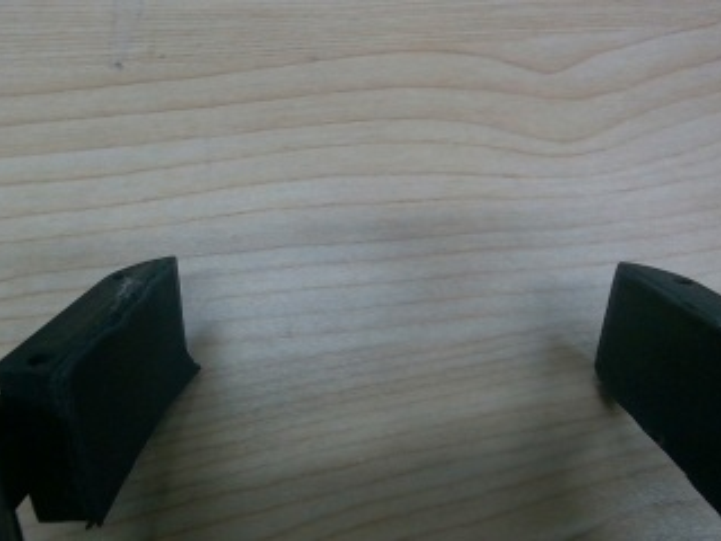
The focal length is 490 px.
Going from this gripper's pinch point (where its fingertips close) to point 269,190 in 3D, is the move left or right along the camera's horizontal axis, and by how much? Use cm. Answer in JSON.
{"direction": "left", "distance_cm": 2.9}

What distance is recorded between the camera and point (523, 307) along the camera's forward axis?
0.352ft

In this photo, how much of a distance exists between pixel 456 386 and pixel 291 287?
0.041 metres

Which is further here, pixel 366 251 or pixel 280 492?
pixel 366 251

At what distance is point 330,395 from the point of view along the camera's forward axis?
0.098 m

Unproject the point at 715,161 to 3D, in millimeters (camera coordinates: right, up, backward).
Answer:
(90, 28, -126)

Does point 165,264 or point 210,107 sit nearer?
point 165,264

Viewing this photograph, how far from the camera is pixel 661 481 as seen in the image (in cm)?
9.2

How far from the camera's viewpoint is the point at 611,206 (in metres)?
0.119

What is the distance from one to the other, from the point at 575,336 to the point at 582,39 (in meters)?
0.094

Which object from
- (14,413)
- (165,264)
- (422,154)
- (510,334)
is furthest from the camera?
(422,154)

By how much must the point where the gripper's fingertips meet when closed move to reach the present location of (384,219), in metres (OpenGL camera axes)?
(-0.001, 0.020, -0.002)

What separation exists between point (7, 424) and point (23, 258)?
6.3 centimetres

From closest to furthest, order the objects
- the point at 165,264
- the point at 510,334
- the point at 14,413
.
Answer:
the point at 14,413 < the point at 165,264 < the point at 510,334

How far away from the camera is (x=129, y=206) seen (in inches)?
4.55

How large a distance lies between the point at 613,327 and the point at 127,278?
0.083 meters

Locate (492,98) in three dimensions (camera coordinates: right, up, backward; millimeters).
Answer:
(36, 47, -134)

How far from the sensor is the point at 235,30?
5.61 inches

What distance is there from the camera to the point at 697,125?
131 mm

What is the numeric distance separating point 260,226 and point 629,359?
0.080m

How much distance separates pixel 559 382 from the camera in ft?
0.329

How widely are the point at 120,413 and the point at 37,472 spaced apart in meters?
0.012

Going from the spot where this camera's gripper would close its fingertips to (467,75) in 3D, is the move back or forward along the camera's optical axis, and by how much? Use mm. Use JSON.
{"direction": "forward", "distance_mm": 24}

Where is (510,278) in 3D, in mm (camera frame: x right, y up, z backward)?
(33, -2, -110)

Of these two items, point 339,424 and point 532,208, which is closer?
point 339,424

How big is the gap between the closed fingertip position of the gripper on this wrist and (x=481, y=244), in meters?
0.025

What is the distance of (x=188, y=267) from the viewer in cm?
10.9
